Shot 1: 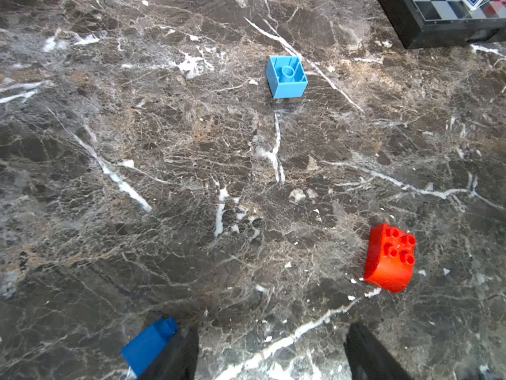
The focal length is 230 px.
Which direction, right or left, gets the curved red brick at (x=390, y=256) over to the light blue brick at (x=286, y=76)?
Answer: Left
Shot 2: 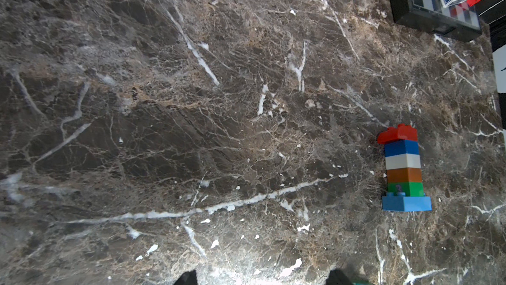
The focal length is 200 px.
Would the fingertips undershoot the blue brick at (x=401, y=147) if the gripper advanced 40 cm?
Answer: No
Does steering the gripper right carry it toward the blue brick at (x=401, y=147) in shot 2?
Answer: Yes
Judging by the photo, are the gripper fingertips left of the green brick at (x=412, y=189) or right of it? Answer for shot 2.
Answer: Left
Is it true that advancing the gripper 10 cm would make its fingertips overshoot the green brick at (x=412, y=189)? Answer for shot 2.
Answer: No
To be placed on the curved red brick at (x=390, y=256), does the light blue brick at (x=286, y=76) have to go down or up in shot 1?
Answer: Down
